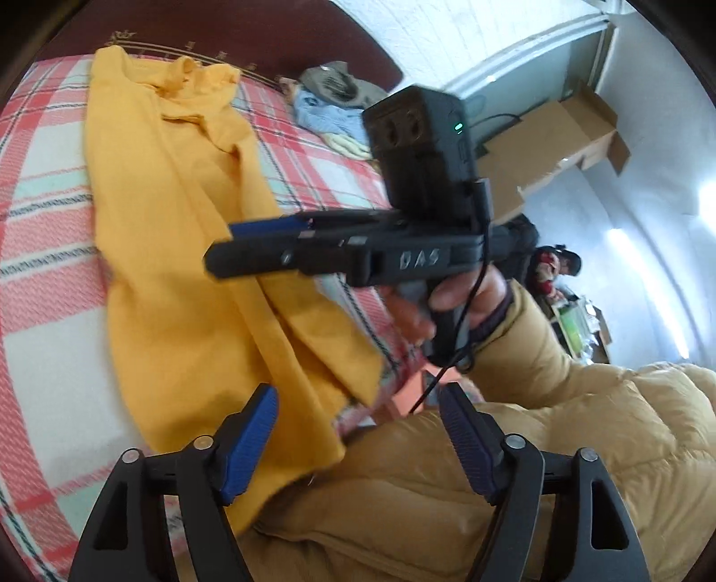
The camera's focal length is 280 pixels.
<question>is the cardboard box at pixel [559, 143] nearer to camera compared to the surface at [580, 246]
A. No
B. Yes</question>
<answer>B</answer>
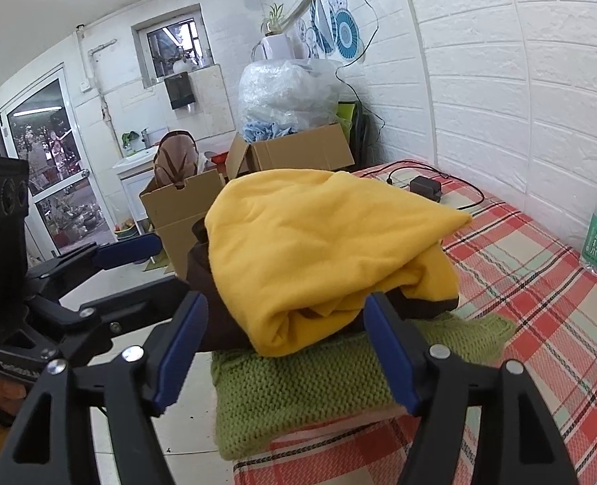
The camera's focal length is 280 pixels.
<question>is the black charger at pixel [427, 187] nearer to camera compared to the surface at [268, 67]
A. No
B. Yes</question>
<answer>B</answer>
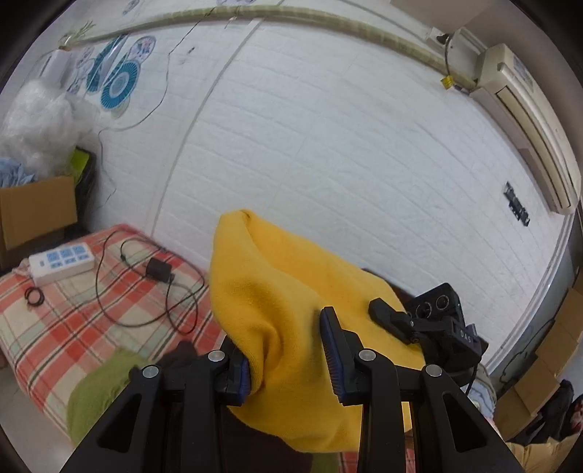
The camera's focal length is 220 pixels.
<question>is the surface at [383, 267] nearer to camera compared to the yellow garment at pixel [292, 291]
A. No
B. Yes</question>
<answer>A</answer>
